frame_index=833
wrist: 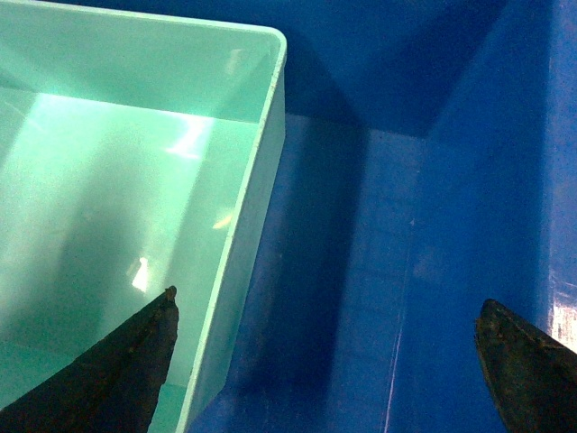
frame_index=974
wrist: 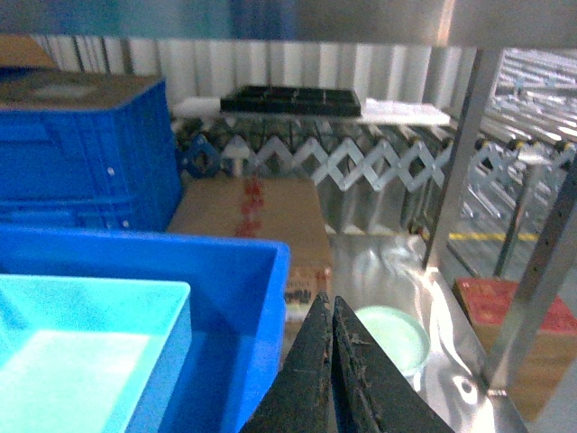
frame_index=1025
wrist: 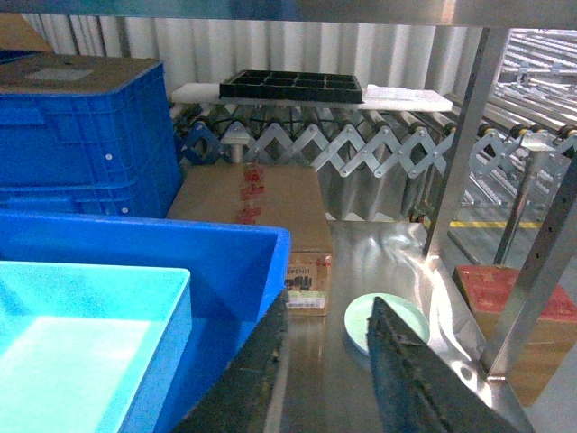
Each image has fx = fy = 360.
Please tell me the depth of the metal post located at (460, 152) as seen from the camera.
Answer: ~852 mm
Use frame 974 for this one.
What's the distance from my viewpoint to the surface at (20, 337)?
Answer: ~539 mm
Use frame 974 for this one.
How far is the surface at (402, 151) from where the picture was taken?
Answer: ~1105 mm
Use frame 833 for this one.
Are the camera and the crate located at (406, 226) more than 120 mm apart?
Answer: yes
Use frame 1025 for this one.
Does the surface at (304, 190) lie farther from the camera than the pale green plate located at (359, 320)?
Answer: yes
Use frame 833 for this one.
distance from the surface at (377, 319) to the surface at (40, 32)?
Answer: ~301 mm
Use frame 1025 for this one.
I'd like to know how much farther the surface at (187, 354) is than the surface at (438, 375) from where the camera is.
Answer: ~434 mm
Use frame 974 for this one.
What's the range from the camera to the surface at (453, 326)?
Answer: ~837 mm
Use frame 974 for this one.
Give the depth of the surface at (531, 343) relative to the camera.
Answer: ~633 mm
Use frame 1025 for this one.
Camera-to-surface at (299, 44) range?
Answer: ~1516 mm
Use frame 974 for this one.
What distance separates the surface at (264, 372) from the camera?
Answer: ~308 mm
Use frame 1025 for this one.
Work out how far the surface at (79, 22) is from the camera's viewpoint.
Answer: ~1392 mm
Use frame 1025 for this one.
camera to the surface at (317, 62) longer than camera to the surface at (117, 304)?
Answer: yes
